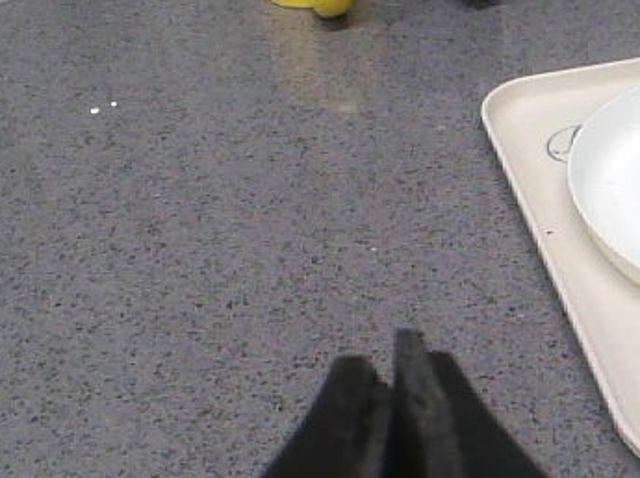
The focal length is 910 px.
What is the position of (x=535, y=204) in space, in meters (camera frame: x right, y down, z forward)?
(0.102, -0.016, 0.426)

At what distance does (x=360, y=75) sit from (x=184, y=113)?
0.349 feet

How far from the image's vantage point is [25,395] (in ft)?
1.246

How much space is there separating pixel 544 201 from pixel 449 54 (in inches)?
6.21

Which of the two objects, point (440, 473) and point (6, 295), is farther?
point (6, 295)

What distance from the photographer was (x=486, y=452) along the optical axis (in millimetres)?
92

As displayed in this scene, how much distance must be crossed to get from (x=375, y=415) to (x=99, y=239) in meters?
0.366

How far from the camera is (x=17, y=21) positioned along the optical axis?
2.173 ft

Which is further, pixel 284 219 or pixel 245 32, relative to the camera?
pixel 245 32

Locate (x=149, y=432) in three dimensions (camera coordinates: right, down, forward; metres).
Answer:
(-0.064, 0.073, 0.355)

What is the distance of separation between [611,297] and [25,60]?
0.422 meters

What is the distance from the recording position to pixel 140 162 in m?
0.502

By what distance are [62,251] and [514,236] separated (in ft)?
0.709

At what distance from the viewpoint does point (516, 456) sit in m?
0.091

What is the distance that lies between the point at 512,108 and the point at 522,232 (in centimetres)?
10.4

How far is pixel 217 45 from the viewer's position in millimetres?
596

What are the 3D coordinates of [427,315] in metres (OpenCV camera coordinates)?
(0.045, 0.032, 0.381)

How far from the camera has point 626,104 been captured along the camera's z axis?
456 mm

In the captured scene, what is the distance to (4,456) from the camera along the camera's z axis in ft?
1.174

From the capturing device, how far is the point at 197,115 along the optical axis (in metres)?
0.532

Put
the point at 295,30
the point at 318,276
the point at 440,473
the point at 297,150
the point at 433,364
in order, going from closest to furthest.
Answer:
the point at 440,473
the point at 433,364
the point at 318,276
the point at 297,150
the point at 295,30

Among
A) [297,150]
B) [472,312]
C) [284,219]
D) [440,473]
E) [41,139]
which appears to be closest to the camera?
[440,473]

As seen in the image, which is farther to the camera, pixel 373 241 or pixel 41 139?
pixel 41 139
